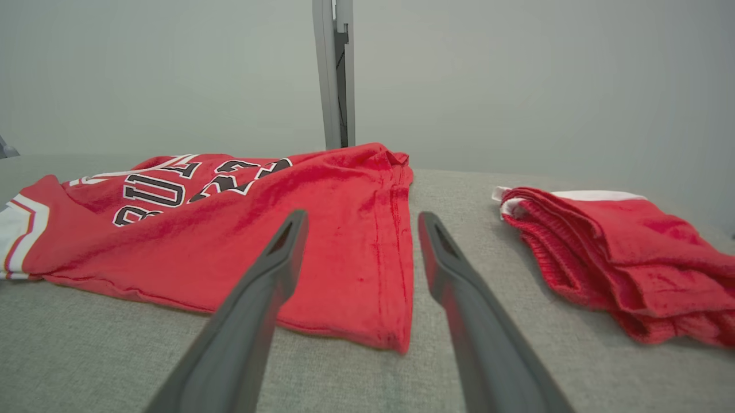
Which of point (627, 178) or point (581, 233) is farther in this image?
point (627, 178)

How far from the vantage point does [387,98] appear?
59.1 cm

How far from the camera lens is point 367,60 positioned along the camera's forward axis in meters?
0.555

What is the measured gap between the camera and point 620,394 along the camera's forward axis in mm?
140

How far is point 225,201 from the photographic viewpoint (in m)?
0.231

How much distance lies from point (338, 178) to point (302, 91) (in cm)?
38.5

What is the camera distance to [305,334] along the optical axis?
0.549 feet

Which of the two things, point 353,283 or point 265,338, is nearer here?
point 265,338

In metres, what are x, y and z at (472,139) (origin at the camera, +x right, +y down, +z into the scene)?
(0.231, -0.139, 0.613)

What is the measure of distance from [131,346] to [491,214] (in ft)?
0.954

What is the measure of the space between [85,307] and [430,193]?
0.971ft

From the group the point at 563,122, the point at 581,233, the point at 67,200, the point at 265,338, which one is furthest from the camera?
the point at 563,122

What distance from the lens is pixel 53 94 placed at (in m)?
0.642

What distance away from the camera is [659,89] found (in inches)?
20.01

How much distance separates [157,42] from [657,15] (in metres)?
0.941

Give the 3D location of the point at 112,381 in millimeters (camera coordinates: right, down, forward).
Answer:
(-137, 97, 144)

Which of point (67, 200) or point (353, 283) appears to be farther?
point (67, 200)

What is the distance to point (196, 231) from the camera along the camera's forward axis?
219 millimetres

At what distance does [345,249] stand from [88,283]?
0.180m

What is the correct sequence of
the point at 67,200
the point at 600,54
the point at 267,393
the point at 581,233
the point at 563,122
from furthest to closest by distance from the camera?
the point at 563,122, the point at 600,54, the point at 67,200, the point at 581,233, the point at 267,393

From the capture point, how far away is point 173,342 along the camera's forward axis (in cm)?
16.2

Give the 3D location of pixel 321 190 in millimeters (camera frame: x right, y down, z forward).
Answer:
(-44, -13, 275)

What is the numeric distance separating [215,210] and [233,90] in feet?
1.603
